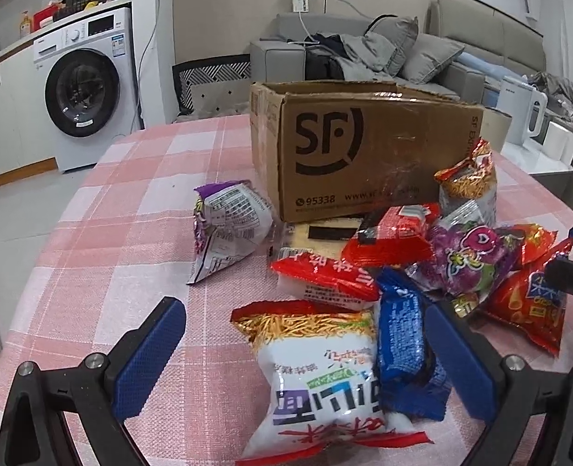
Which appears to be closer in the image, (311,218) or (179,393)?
(179,393)

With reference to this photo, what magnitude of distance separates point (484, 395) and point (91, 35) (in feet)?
6.917

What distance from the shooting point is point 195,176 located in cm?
41.7

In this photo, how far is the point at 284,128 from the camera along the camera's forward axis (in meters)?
0.242

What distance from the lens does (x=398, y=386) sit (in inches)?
5.13

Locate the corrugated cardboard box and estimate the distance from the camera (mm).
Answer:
(360, 148), 266 mm

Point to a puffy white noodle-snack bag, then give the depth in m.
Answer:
(318,382), 0.129 m

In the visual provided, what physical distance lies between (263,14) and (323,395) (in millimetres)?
2494

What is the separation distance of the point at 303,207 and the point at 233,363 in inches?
6.64

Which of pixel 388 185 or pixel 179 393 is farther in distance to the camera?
pixel 388 185

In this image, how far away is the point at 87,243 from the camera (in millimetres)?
297

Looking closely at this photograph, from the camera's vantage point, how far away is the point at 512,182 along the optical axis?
40.4 centimetres

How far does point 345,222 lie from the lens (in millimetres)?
304

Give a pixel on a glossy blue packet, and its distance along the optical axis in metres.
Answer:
(406,344), 0.141 metres

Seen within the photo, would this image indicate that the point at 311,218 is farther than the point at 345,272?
Yes

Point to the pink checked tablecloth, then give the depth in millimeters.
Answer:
[136, 223], 330 millimeters

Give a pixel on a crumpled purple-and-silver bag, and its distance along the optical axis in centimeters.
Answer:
(229,228), 24.3 centimeters

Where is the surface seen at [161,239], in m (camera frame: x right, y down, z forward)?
(-0.144, 0.009, 0.306)

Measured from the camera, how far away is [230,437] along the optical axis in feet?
0.502

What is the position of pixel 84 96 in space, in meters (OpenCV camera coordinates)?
(-1.356, -0.857, 1.372)

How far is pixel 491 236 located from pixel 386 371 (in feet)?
0.516

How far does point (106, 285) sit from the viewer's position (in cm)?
25.0
